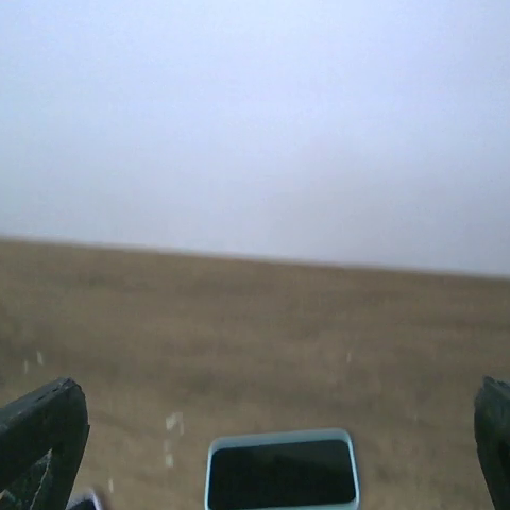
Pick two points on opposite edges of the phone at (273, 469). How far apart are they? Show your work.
True size ≈ 15.2 cm
Edges: (207, 469), (356, 469)
Size in pixels = 356 − 207 = 149 px
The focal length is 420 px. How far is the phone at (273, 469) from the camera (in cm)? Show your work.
Distance = focal length × true size ÷ size in pixels = 420 × 15.2 ÷ 149 = 42.8 cm
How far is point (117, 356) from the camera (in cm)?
56.4
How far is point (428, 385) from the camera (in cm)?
47.8
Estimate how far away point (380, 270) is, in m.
0.625
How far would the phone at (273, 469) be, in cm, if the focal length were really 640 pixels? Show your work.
Distance = focal length × true size ÷ size in pixels = 640 × 15.2 ÷ 149 = 65.3 cm
